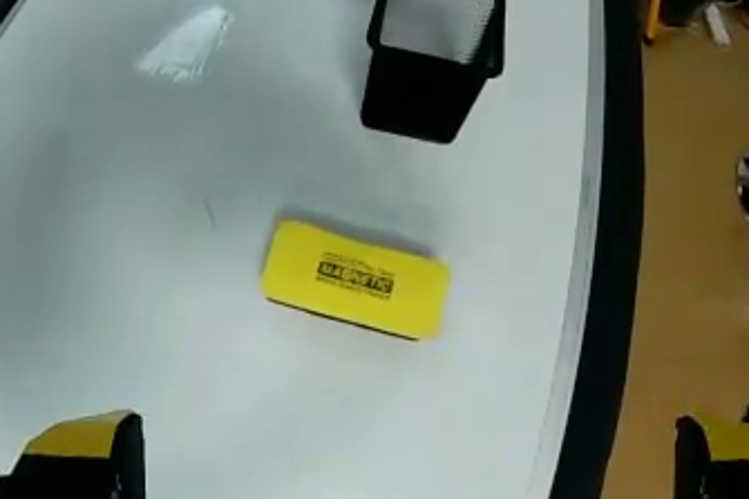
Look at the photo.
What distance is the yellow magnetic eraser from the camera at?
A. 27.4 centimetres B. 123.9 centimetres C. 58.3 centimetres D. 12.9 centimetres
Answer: A.
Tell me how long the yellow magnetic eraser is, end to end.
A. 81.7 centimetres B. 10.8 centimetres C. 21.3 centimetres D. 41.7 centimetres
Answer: B.
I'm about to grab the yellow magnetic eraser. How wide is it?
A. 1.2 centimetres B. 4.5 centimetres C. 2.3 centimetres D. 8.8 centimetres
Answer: B.
